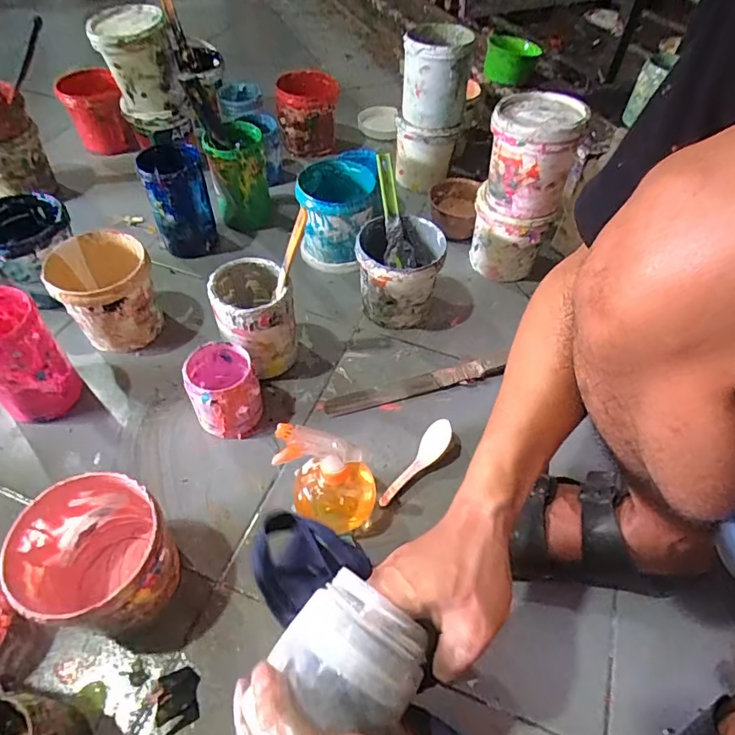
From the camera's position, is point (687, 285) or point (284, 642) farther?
point (284, 642)

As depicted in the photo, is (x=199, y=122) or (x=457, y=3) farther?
(x=457, y=3)

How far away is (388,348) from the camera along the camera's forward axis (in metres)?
0.718

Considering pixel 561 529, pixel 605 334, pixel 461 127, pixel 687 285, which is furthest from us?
pixel 461 127

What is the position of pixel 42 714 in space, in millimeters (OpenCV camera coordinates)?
(-255, 272, 392)

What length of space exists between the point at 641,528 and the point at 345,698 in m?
0.331

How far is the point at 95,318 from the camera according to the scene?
66.6cm

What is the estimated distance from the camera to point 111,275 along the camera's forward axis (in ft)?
2.329

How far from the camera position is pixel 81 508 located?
48.9 cm

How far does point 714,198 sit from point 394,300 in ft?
1.904

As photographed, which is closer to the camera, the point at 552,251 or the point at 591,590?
the point at 591,590

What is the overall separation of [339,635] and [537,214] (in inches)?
24.72

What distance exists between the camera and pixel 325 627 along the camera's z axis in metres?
0.303

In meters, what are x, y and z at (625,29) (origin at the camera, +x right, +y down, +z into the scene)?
(0.492, -0.643, 0.952)

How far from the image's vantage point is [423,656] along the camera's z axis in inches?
11.91

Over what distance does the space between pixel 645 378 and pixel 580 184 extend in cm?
64.0

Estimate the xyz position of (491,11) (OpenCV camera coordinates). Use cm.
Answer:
(30.8, -88.7, 124.5)

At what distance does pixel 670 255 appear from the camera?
20.5 cm

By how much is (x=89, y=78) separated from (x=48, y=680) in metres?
0.953

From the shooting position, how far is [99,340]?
687 millimetres

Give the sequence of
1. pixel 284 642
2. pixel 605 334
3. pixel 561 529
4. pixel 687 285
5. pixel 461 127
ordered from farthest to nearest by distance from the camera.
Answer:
pixel 461 127, pixel 561 529, pixel 284 642, pixel 605 334, pixel 687 285

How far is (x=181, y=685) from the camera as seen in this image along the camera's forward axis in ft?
1.509

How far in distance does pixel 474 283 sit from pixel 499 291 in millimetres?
44
